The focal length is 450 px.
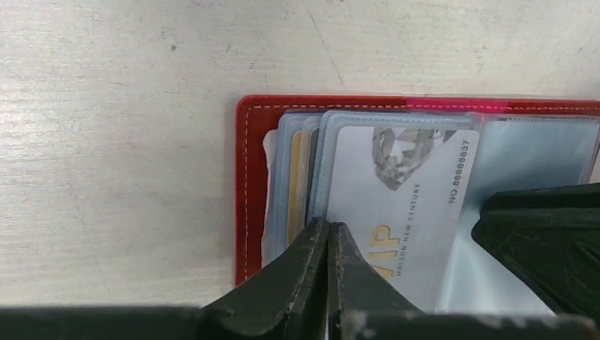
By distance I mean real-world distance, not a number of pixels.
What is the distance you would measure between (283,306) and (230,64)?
0.081 meters

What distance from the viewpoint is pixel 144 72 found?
0.129 m

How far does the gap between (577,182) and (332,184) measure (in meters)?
0.124

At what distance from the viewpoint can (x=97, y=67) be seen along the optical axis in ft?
0.413

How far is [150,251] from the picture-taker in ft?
0.502

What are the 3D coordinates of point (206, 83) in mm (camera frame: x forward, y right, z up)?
(135, -27, 25)

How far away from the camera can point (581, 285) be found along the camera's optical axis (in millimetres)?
144

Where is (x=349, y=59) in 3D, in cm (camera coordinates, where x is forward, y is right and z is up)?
(14.4, 1.6, 3.6)

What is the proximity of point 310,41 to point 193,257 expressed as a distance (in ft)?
0.272

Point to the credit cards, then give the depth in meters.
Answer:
(393, 204), 0.157 meters

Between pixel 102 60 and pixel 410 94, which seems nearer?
pixel 102 60

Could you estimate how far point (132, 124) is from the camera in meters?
0.135

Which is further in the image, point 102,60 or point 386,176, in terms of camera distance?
point 386,176

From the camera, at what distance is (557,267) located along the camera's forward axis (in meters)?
0.148

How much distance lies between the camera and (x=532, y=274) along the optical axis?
0.154 m

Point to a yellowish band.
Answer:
[294,183]

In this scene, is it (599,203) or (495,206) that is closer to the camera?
(599,203)

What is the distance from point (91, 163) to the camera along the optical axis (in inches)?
5.35

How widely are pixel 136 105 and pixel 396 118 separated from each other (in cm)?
8.0
